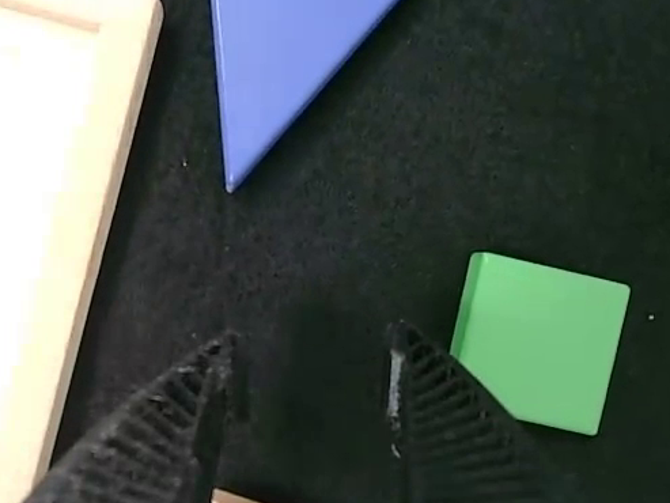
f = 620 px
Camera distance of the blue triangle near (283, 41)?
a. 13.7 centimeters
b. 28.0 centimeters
a.
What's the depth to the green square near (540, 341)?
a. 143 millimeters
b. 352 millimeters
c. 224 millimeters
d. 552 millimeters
a.
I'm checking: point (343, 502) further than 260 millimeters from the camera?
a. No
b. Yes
a.
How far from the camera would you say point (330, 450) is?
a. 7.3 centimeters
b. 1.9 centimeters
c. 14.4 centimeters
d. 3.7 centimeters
c.
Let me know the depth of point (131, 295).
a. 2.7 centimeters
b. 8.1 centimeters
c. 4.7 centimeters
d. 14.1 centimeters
d.
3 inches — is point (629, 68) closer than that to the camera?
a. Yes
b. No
b.
